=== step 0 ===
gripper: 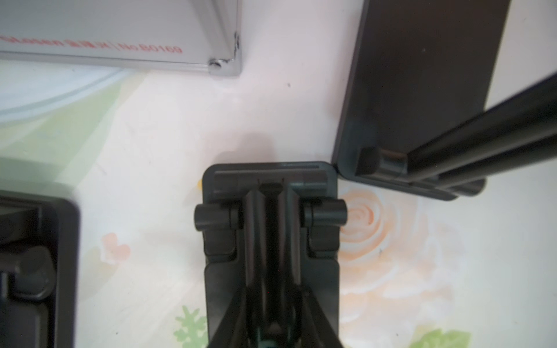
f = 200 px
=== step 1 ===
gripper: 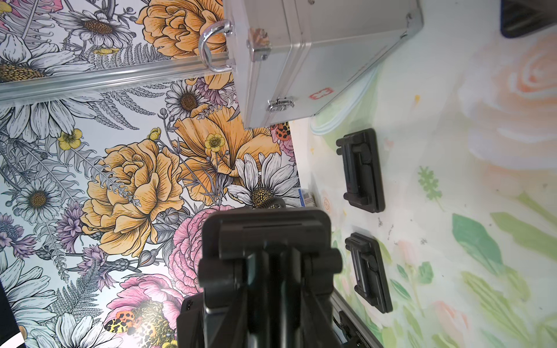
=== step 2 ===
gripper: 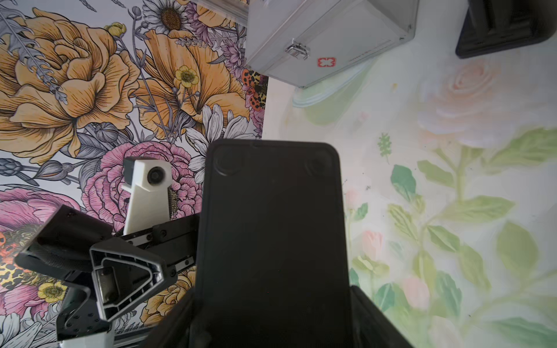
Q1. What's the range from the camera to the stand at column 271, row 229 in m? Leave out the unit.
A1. 0.086

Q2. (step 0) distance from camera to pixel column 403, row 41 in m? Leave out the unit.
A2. 0.099

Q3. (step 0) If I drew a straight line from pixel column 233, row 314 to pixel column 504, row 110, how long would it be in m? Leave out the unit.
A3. 0.095

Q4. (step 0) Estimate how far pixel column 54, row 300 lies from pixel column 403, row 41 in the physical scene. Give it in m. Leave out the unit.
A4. 0.219

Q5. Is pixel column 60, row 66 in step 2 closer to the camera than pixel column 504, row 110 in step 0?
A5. No.

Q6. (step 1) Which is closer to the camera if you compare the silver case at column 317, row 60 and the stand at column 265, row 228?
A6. stand

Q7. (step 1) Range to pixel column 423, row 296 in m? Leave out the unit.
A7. 0.250

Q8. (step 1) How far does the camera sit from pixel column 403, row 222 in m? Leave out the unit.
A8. 0.256

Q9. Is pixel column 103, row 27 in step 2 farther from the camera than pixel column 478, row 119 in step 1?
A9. Yes.

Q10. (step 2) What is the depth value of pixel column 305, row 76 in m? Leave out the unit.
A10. 0.425

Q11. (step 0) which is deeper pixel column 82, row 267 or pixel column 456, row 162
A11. pixel column 82, row 267

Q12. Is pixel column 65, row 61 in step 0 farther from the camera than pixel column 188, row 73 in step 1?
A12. No.

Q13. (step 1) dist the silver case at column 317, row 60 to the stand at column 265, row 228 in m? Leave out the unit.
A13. 0.175

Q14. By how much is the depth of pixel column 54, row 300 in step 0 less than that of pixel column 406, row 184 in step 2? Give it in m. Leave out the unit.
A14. 0.177

